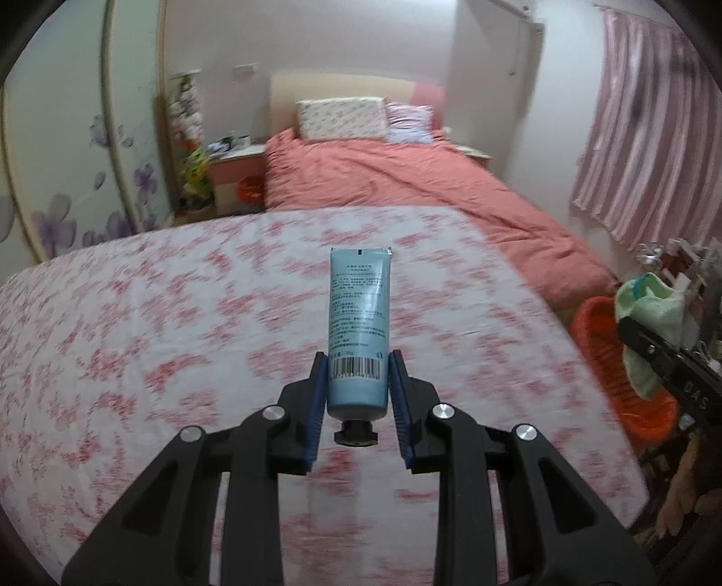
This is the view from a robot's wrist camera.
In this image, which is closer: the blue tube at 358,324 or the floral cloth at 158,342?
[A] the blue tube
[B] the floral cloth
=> A
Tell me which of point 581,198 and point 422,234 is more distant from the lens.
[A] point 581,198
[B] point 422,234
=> A
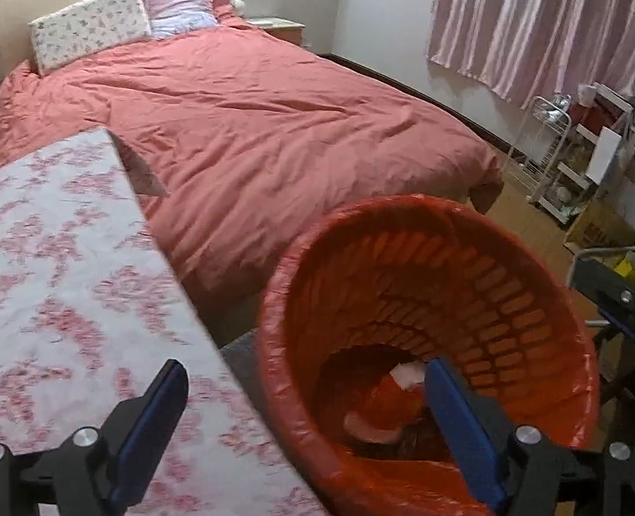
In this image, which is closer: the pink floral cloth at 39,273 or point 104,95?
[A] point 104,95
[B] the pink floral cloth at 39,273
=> B
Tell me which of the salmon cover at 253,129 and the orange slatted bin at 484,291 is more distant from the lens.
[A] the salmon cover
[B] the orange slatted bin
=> A
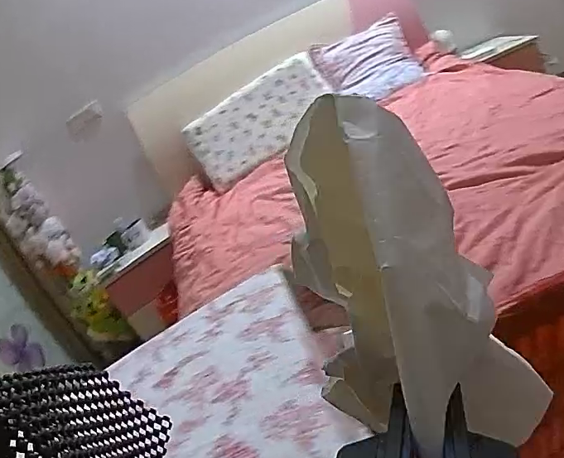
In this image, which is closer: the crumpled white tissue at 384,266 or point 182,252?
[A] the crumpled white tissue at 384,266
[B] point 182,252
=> A
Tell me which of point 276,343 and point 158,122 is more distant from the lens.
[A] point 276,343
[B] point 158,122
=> B
